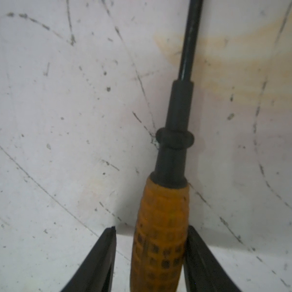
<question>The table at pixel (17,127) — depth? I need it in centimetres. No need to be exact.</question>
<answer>The table at pixel (17,127) appears at a camera distance of 9 centimeters.</answer>
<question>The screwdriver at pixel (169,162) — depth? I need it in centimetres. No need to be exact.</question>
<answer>The screwdriver at pixel (169,162) appears at a camera distance of 7 centimeters.</answer>
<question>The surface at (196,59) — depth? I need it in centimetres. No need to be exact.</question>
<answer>The surface at (196,59) appears at a camera distance of 7 centimeters.</answer>
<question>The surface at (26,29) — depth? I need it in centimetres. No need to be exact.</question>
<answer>The surface at (26,29) appears at a camera distance of 8 centimeters.</answer>
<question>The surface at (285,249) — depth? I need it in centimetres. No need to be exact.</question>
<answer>The surface at (285,249) appears at a camera distance of 9 centimeters.</answer>
